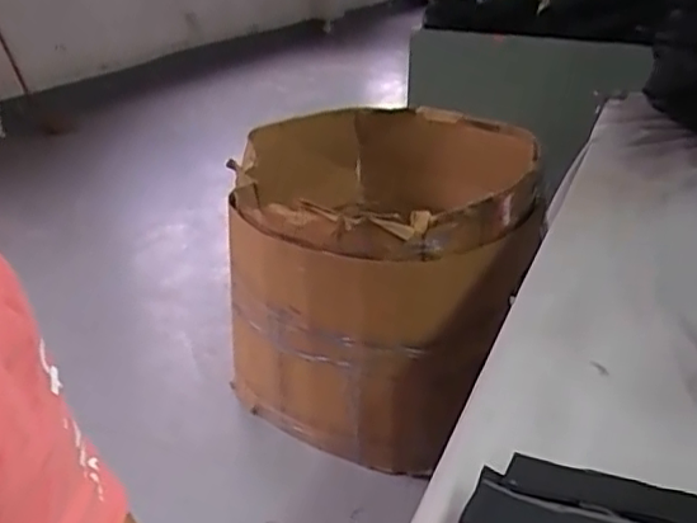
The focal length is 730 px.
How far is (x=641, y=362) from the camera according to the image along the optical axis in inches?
26.72

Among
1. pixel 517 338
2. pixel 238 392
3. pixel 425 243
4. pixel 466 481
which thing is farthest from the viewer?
pixel 238 392

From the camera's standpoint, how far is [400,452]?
5.393 feet

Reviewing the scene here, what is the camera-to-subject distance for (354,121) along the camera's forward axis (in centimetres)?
212.7

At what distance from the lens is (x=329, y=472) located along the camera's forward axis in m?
1.69

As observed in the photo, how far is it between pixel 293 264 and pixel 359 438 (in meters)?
0.47

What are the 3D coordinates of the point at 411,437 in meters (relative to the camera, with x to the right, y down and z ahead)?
(0.139, 0.386, 1.596)

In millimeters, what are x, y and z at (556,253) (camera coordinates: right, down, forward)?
(276, -11, 955)

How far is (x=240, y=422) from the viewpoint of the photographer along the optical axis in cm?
193.0

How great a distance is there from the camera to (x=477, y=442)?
594 mm

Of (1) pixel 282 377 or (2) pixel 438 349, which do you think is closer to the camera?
(2) pixel 438 349

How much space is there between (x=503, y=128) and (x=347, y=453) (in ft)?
3.20

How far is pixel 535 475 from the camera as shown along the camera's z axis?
1.661 feet

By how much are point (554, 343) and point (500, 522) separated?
32.2cm

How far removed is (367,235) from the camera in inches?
56.83

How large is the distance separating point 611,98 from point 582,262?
97.9cm

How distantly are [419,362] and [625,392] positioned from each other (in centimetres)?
85.8

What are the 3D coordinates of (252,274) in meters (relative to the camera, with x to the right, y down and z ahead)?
(-0.222, 0.031, 1.688)

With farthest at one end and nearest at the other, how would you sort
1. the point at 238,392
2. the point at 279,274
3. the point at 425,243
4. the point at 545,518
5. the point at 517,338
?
the point at 238,392, the point at 279,274, the point at 425,243, the point at 517,338, the point at 545,518

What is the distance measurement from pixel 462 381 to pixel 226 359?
2.867 feet

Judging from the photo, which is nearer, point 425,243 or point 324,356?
point 425,243

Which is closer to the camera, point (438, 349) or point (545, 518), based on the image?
point (545, 518)

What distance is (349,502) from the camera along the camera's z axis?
1574 mm
